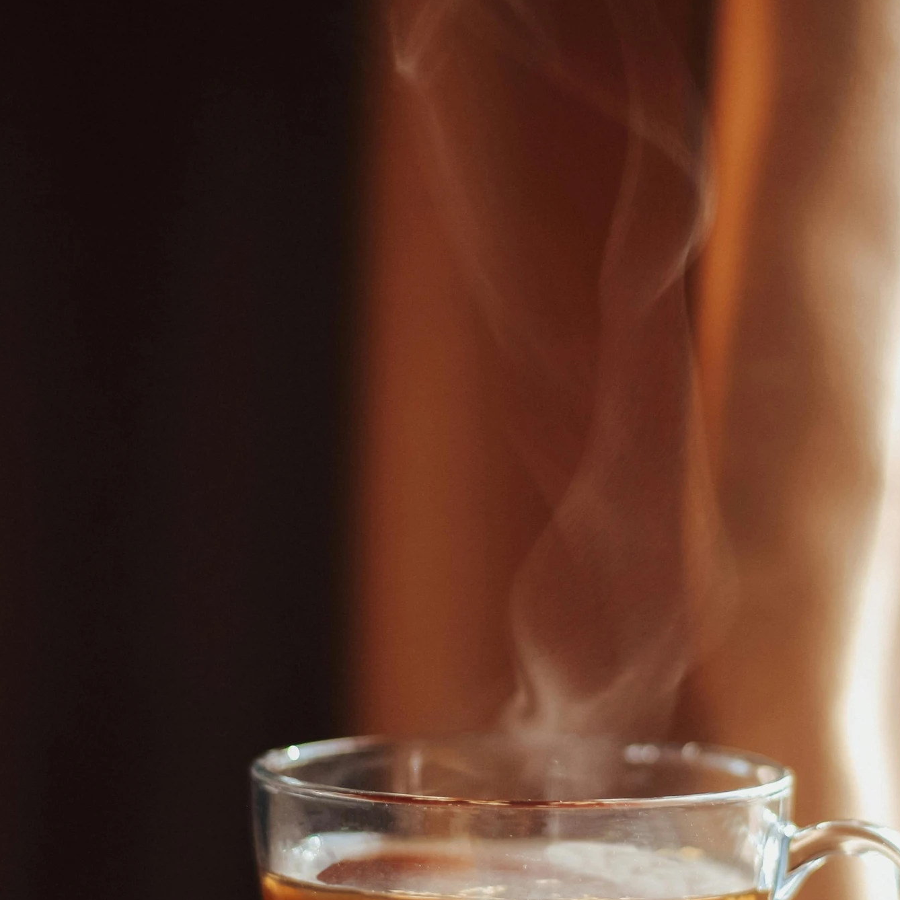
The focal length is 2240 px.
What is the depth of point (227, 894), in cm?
55.3
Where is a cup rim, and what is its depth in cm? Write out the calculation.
Position in the image: (639, 750)
Edges: (250, 769), (790, 779)
Apparent size = sqrt((790 - 250)**2 + (779 - 769)**2) = 540 px
Actual size ~ 10.0 cm
Depth = focal length * actual size / apparent size = 2240 * 10.0 / 540 = 41.5 cm
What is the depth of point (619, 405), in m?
0.491
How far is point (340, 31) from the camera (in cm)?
51.6
